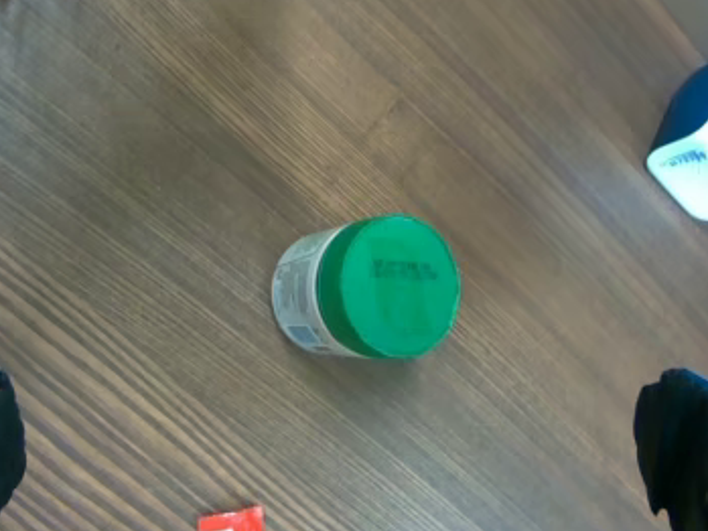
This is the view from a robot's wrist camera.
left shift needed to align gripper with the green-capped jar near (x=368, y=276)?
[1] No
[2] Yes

[1] No

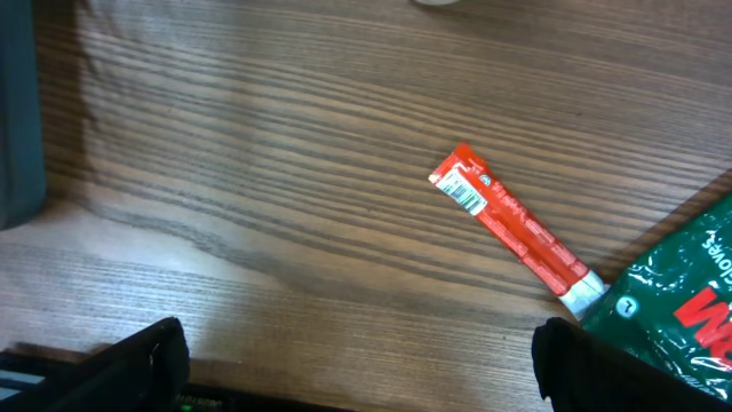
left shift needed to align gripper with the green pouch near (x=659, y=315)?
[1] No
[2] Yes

[1] No

